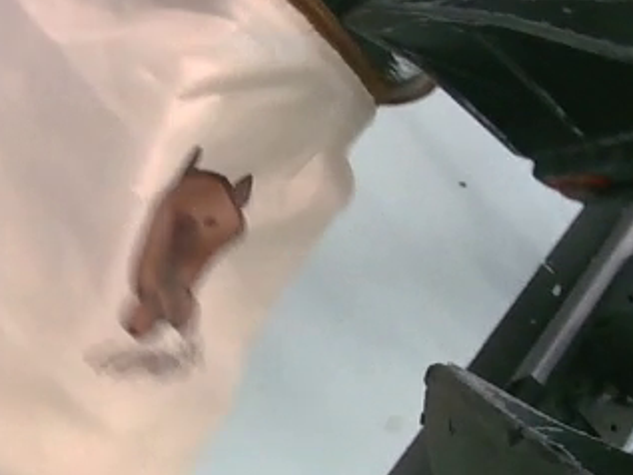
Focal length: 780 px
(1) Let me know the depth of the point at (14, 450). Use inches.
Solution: Roughly 9.4 inches from the viewpoint.
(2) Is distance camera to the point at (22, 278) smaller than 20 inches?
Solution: Yes
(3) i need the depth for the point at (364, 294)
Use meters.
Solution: The point at (364, 294) sits about 0.511 meters away.
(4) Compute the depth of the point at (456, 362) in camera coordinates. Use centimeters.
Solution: 53.1 centimeters or so.
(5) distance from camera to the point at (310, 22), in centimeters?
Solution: Estimated at 22.0 centimeters.
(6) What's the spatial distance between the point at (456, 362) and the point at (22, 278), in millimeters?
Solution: Approximately 359 millimeters.
